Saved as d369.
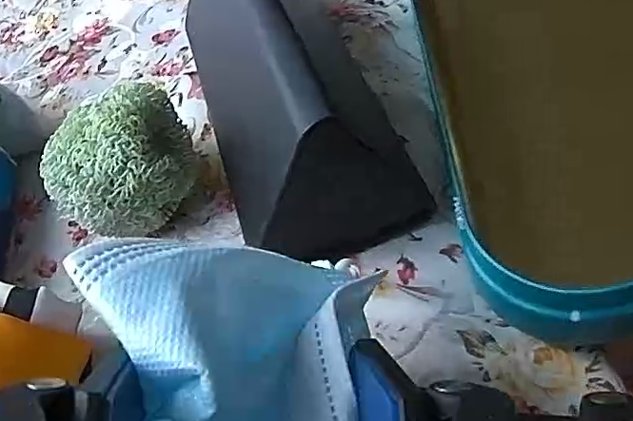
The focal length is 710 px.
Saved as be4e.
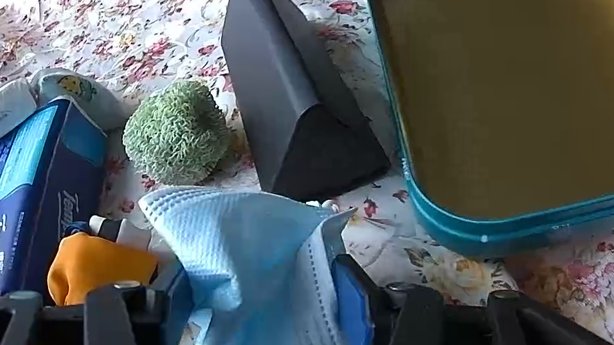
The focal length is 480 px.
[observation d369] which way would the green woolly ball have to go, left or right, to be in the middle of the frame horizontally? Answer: right
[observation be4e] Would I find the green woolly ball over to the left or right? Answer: left
